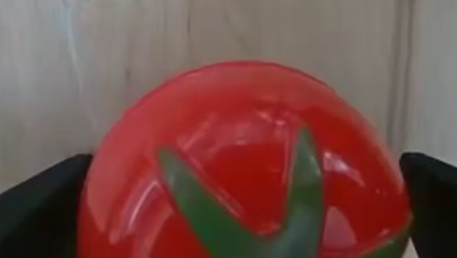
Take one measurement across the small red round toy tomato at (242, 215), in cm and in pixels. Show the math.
Physical size ≈ 5.2 cm
Endpoints: (80, 215), (410, 215)
Apparent size = 410 - 80 = 330 px
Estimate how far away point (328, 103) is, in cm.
8.1
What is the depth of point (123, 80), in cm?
10.7
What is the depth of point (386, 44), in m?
0.114
